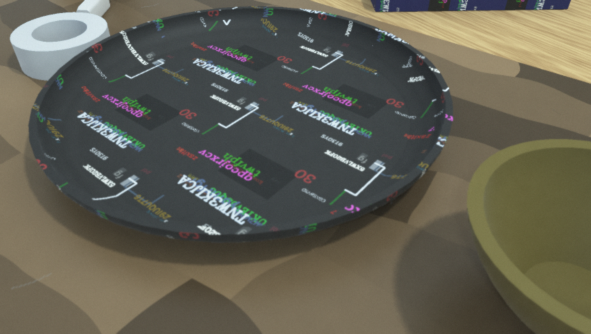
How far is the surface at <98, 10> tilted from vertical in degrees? 0
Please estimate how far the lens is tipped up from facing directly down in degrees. 50
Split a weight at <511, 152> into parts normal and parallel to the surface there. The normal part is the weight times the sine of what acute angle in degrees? 90
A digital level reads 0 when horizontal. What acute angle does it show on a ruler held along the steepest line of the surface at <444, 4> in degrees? 90
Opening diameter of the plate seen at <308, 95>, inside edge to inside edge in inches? 8
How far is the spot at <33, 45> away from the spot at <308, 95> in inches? 6
